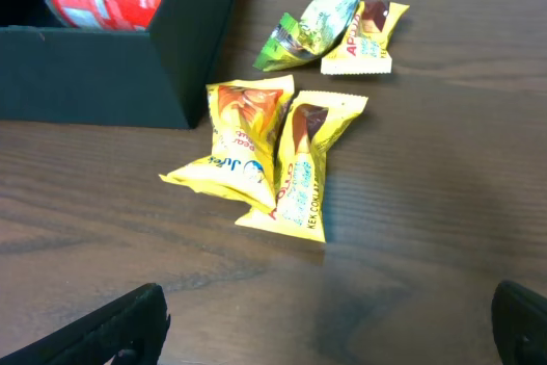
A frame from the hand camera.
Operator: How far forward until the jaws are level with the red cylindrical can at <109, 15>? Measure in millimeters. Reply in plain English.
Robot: Measured along the approach axis, the fingertips are short of the red cylindrical can at <109, 15> by 156 mm.
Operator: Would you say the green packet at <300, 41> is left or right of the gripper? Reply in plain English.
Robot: Aligning the TCP with the green packet at <300, 41> requires a shift to the left.
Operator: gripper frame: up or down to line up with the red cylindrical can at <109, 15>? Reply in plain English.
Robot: For pointing at the red cylindrical can at <109, 15>, the required vertical shift in the end effector's frame is up.
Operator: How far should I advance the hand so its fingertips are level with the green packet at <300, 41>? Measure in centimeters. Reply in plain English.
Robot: Along the tool axis, the green packet at <300, 41> sits beyond the tool tip by 20.8 cm.
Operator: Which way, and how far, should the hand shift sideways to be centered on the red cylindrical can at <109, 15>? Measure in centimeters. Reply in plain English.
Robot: The left/right gap between the gripper fingers and the red cylindrical can at <109, 15> measures 13.2 cm left.
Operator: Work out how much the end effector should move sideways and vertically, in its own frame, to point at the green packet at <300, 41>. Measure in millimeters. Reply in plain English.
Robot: The alignment correction needed for the green packet at <300, 41> in the gripper's own frame is 19 mm left and 65 mm up.
